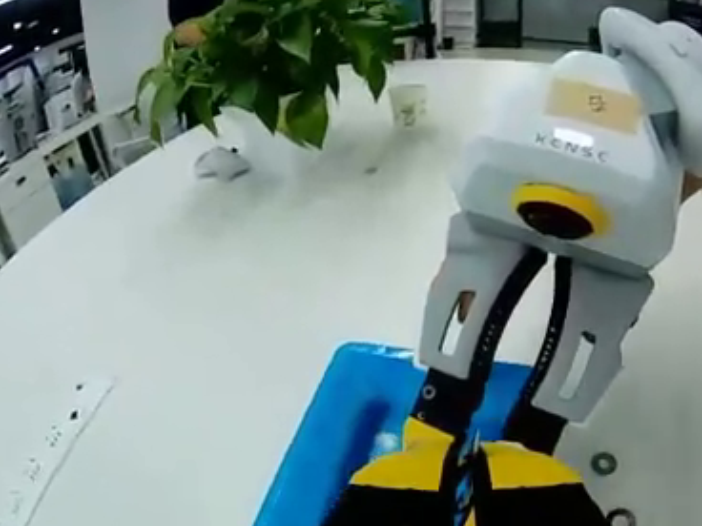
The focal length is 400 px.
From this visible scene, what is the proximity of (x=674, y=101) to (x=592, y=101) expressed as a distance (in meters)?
0.027

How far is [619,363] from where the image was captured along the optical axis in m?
0.119

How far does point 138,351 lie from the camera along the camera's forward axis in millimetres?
342

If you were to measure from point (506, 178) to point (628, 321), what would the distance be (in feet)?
0.254

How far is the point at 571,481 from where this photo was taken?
0.240 ft

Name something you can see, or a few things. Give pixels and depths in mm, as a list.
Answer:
- potted plant (275, 44): 424 mm

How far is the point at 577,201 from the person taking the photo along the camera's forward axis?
0.288ft

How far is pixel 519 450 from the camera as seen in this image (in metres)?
0.098

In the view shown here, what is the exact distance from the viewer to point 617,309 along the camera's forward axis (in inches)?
4.82

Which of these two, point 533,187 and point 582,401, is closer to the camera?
point 533,187

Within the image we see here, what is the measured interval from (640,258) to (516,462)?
73mm

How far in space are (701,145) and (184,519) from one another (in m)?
0.315

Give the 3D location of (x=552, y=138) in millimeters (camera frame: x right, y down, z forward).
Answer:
(48, -32, 86)

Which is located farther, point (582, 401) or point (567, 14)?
point (567, 14)

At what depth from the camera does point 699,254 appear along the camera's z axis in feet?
0.984

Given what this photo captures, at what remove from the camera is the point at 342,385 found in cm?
21.8

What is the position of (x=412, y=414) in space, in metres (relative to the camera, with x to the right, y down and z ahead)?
(0.022, 0.060, 0.151)

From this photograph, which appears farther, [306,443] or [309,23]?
[309,23]
